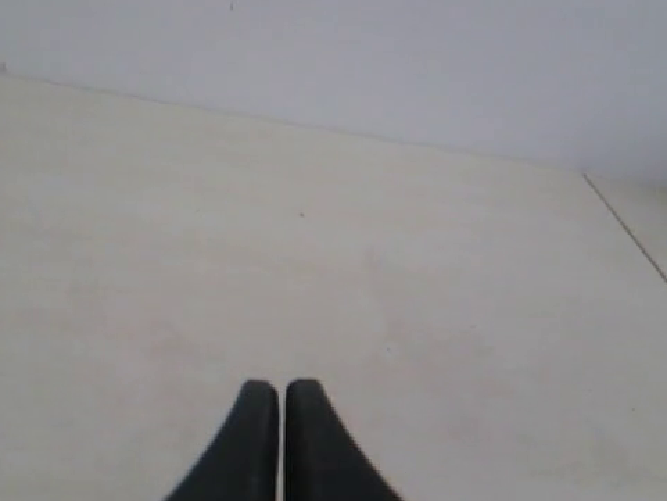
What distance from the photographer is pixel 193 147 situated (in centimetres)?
59.5

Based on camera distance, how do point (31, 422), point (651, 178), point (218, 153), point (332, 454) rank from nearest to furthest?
point (332, 454), point (31, 422), point (218, 153), point (651, 178)

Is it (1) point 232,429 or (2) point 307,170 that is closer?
(1) point 232,429

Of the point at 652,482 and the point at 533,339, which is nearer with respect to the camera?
the point at 652,482

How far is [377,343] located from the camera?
16.90 inches

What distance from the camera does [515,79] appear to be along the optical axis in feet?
2.203

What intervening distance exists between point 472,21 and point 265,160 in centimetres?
22.9

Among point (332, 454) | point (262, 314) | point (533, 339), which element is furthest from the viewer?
point (533, 339)

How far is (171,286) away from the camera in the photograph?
42.9cm

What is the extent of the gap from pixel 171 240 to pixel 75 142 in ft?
0.516

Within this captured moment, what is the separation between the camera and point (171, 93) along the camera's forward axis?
66.1 centimetres

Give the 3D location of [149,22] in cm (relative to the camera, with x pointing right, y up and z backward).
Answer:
(-17.0, 20.9, -62.1)

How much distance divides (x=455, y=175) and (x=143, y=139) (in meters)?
0.294

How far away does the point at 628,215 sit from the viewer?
673mm

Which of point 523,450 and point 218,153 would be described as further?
point 218,153

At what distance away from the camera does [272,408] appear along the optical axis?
105 mm

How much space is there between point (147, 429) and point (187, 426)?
20mm

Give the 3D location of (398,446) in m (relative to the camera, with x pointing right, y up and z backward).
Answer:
(0.034, -0.103, -0.364)

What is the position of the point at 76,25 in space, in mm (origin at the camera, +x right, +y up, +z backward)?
(-236, 207, -619)

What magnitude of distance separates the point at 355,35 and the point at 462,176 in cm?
16.8

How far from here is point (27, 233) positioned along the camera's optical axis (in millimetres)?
441

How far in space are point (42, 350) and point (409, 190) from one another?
1.170 ft

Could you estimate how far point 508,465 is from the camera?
0.373m
